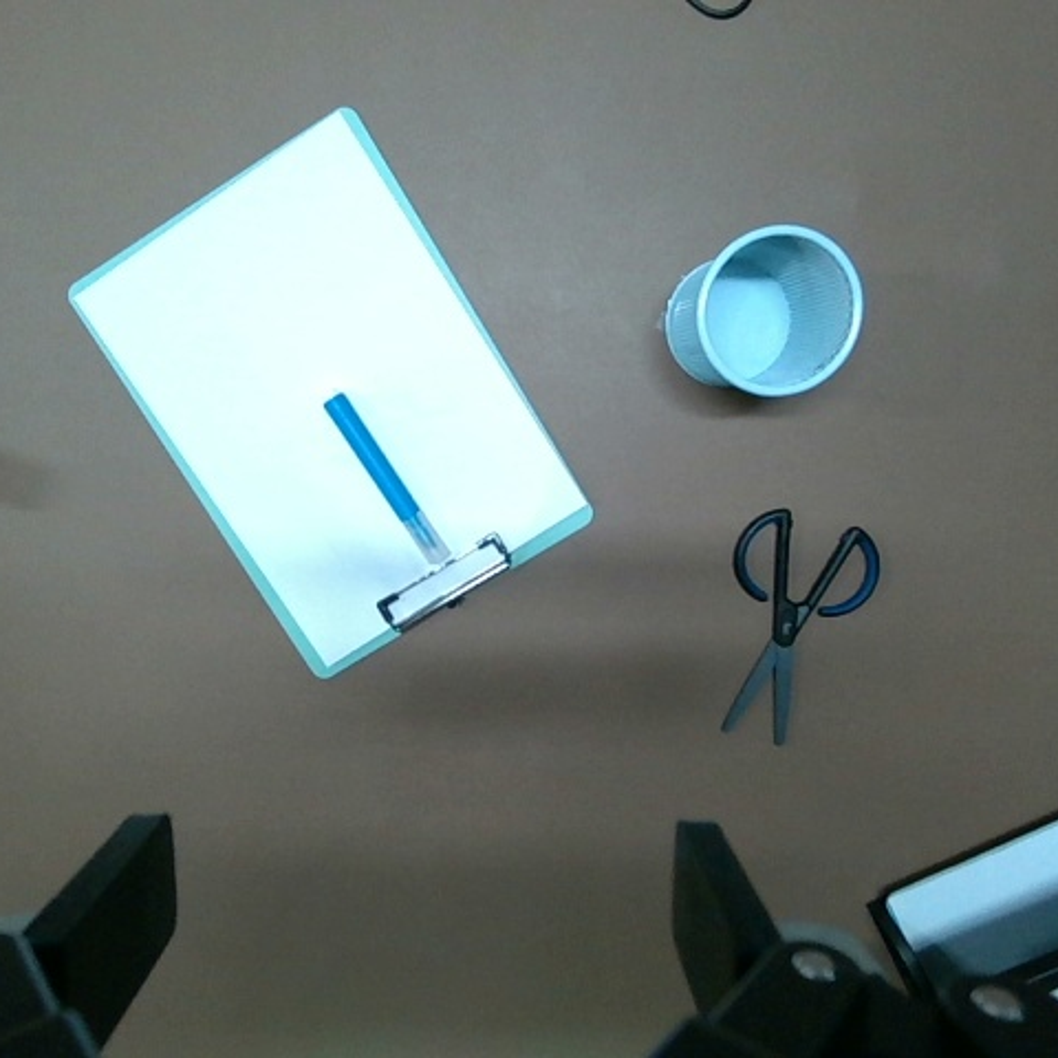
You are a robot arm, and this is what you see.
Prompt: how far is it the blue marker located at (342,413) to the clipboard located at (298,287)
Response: distance from the blue marker located at (342,413) to the clipboard located at (298,287) is roughly 0.088 m

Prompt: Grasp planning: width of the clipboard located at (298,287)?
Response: The real-world width of the clipboard located at (298,287) is close to 0.222 m.

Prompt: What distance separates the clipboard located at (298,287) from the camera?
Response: The camera is separated from the clipboard located at (298,287) by 0.553 m.

